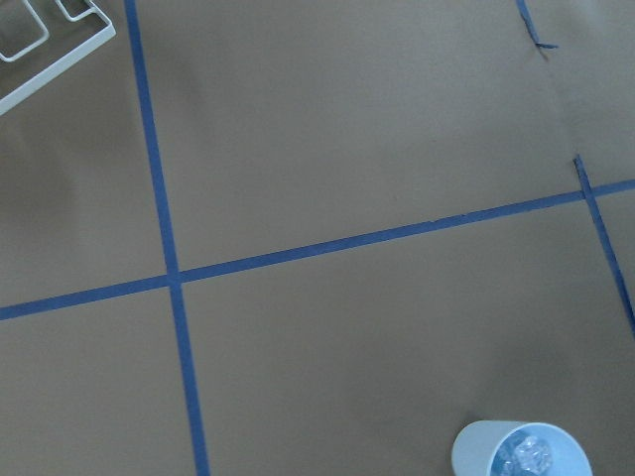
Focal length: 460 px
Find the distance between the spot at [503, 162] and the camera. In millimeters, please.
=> Depth: 451 mm.
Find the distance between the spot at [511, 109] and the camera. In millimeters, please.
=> Depth: 466 mm.
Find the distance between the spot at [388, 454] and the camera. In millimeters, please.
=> Depth: 378 mm.
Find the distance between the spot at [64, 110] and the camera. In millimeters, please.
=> Depth: 405 mm.
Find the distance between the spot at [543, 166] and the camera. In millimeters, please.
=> Depth: 456 mm.
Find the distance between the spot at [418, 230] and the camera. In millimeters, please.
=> Depth: 424 mm.
